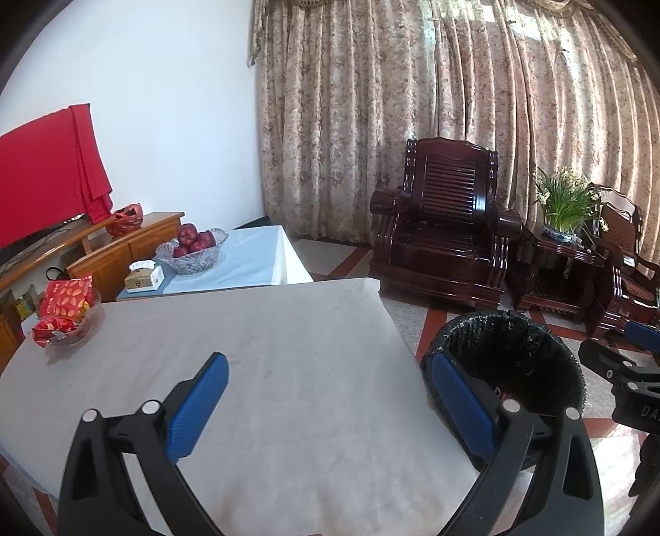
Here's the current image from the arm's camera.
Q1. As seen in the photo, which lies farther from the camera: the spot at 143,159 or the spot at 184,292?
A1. the spot at 143,159

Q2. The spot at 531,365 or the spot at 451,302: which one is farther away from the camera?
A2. the spot at 451,302

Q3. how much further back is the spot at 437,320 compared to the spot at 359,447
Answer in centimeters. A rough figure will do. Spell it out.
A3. one hundred one centimetres

